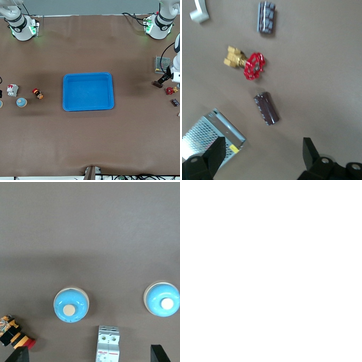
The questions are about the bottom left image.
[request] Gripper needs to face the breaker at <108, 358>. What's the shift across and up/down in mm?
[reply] Move the gripper 20 millimeters right and 96 millimeters down.
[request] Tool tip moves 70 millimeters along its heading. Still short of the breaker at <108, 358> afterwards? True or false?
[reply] true
